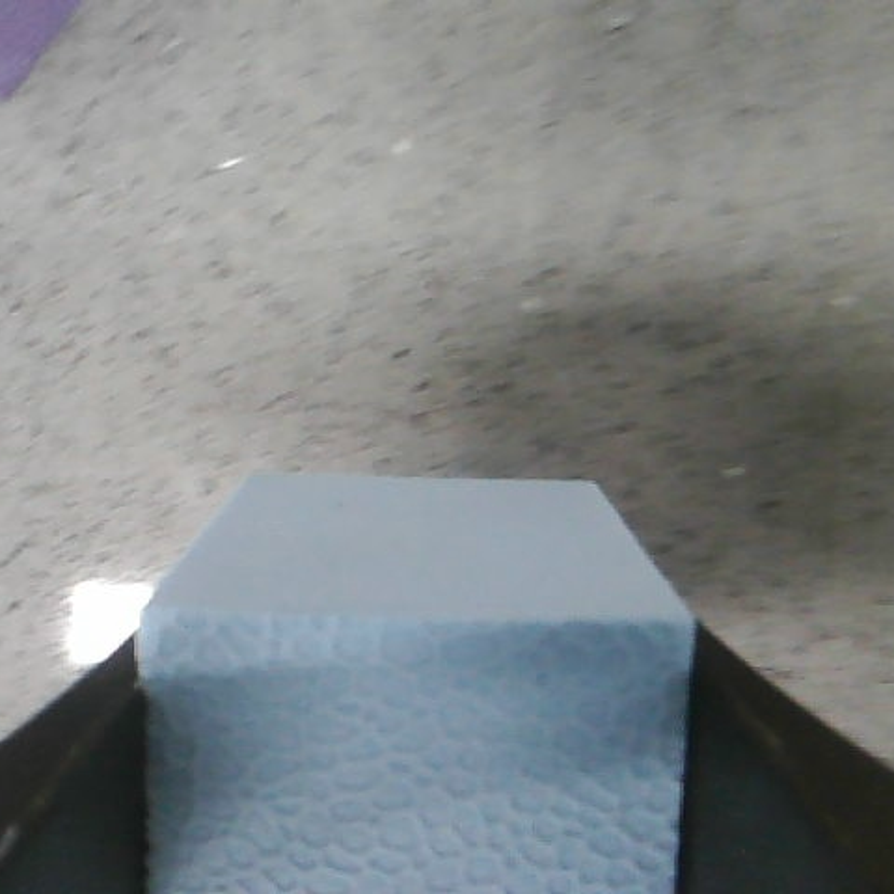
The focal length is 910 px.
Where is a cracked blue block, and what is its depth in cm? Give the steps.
Pixel: (414, 680)
Edges: (142, 684), (688, 684)
Apparent size = 688 - 142 = 546 px
True size ≈ 5.7 cm
Distance = focal length · true size / apparent size = 910 · 5.7 / 546 = 9.5 cm
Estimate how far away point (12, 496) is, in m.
0.240
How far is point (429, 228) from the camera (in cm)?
22.7
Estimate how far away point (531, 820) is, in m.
0.103
